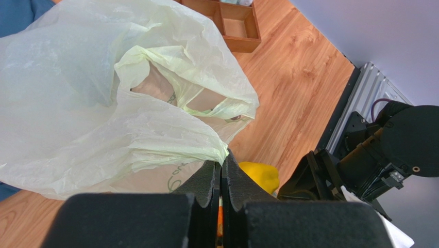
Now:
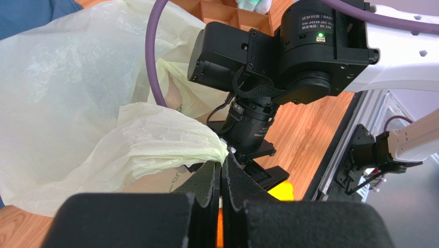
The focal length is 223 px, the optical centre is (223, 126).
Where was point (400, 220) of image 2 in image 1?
[400, 207]
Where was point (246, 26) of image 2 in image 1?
[230, 19]
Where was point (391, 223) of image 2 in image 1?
[391, 211]
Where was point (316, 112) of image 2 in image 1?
[308, 102]
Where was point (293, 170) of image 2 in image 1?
[285, 161]
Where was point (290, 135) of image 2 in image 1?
[280, 125]
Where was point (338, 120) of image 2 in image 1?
[331, 109]
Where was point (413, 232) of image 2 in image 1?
[415, 219]
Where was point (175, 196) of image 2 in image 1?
on the gripper
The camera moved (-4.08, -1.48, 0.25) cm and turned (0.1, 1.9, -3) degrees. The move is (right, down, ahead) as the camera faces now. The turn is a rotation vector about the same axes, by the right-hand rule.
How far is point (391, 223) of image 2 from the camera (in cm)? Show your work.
Same point in image 1: (391, 211)
Lens distortion: small
Corrected for the turn = (391, 211) rotated by (-0.1, -1.9, 3) degrees = (375, 218)
Parallax in x = 375 - 391 = -16 px
Pixels from centre = 375 - 223 = 152 px
Depth = (focal length * move right - pixels from centre * move ahead) / parallax = (223 * (-4.08) - 152 * 0.25) / (-16) = (-909.84 - 38) / (-16) = -947.84 / (-16) = 59.2 cm
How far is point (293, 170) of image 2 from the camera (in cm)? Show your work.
Same point in image 1: (285, 161)
Lens distortion: small
Corrected for the turn = (285, 161) rotated by (-0.1, -1.9, 3) degrees = (275, 164)
Parallax in x = 275 - 293 = -18 px
Pixels from centre = 275 - 223 = 52 px
Depth = (focal length * move right - pixels from centre * move ahead) / parallax = (223 * (-4.08) - 52 * 0.25) / (-18) = (-909.84 - 13) / (-18) = -922.84 / (-18) = 51.3 cm
